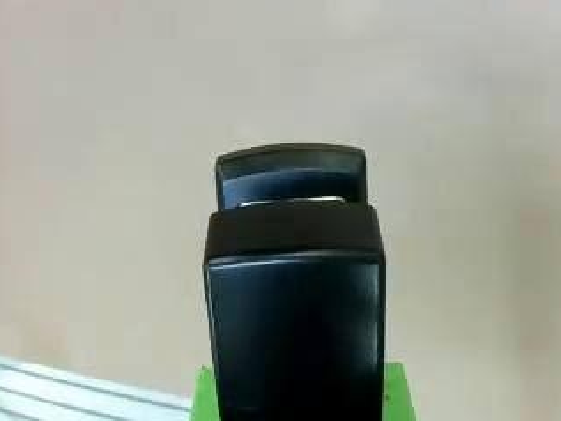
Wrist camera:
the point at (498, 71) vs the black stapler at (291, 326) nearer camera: The black stapler at (291, 326).
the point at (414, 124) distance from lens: 0.325 meters.
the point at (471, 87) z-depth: 0.313 meters.
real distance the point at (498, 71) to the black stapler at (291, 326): 0.245 meters.
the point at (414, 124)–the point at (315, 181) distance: 0.212 meters.
